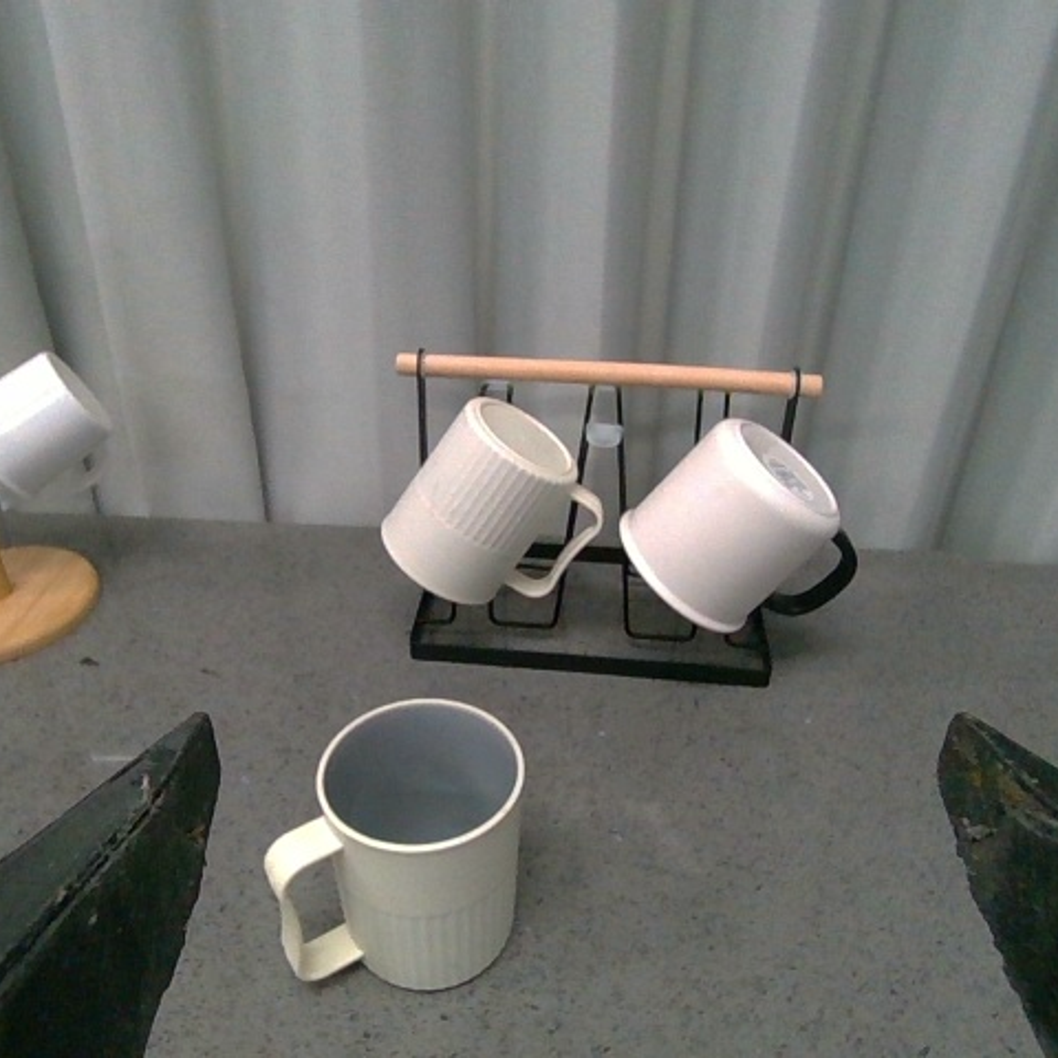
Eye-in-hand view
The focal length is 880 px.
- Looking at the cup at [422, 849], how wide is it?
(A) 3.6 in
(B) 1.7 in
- (A)
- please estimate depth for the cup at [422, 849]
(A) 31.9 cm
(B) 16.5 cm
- (A)
